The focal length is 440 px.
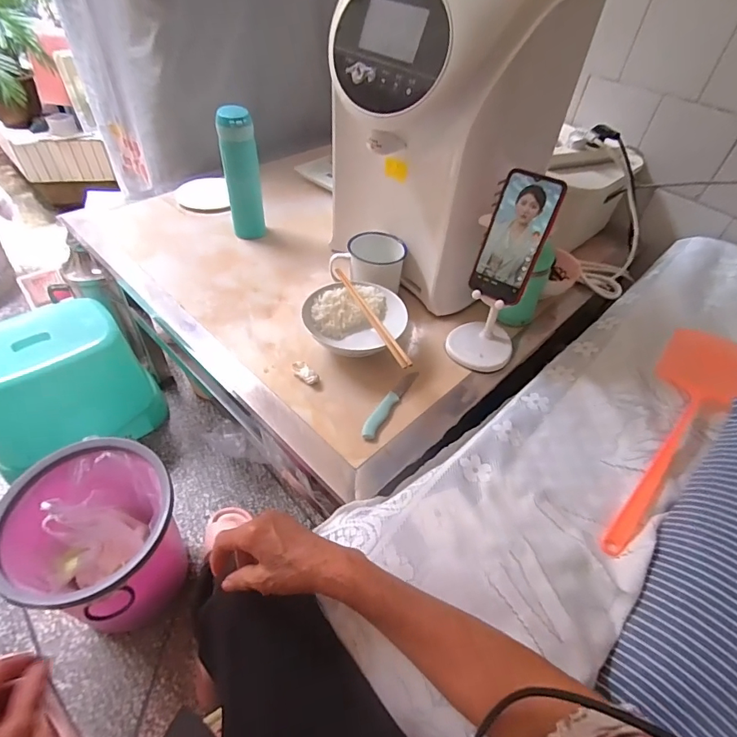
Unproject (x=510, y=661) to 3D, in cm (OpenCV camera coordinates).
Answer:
(11.0, 22.6, 33.8)

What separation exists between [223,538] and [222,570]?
0.051 metres

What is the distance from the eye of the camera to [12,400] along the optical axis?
90.5 cm

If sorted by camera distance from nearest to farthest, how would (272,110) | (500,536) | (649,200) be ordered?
(500,536) < (649,200) < (272,110)

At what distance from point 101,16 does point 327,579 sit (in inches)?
48.80

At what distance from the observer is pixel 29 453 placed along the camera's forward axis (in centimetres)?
97.8

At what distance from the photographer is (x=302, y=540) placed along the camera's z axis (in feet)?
1.307

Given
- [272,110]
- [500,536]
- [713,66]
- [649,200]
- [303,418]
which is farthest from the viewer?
[272,110]

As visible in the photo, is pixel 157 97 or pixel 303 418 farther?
pixel 157 97

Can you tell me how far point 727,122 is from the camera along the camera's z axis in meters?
0.758

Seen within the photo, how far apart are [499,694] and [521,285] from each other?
0.450 meters

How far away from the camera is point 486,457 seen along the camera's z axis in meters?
0.534

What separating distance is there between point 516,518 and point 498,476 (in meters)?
0.053

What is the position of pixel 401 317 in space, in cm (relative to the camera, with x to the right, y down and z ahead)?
(4.9, -7.6, 65.6)

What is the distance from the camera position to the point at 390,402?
0.602 meters

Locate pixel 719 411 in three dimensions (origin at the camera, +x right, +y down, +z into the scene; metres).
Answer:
(0.493, 0.060, 0.616)

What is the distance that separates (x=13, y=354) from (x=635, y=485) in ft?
3.794

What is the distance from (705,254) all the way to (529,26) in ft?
1.890

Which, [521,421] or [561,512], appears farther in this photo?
[521,421]

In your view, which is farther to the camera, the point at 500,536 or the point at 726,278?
the point at 726,278

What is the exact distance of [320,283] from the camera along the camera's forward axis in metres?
0.794

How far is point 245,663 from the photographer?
422 millimetres

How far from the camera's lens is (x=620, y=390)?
24.84 inches
